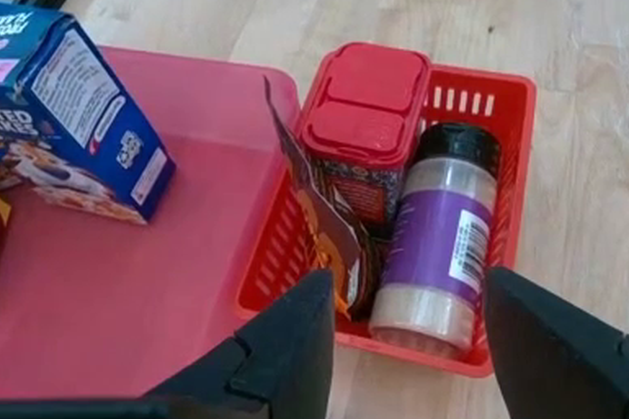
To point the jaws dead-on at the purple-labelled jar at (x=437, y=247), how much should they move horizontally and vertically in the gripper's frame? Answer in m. right 0.03 metres and down 0.05 metres
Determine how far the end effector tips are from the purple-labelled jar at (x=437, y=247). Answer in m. approx. 0.13 metres
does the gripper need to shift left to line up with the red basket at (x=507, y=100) no
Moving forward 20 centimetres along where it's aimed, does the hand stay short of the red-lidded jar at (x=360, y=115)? no
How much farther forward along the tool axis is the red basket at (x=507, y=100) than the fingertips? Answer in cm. approx. 18 centimetres
